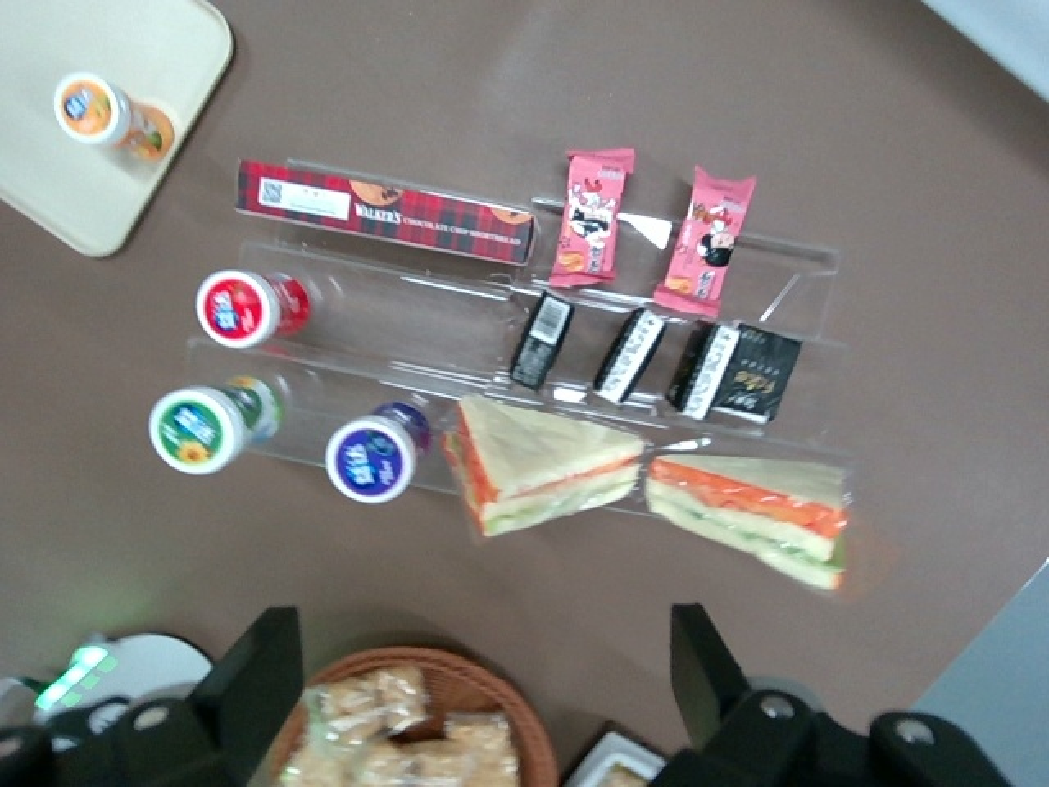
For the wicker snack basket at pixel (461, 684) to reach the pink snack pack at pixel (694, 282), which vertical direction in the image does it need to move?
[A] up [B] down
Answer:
A
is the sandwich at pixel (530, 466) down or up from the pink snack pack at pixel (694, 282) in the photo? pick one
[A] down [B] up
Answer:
A
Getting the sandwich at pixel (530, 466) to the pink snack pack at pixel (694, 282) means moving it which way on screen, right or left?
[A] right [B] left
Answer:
A
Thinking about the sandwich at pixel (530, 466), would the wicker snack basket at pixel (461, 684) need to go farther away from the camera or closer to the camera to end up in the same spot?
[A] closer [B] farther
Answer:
A
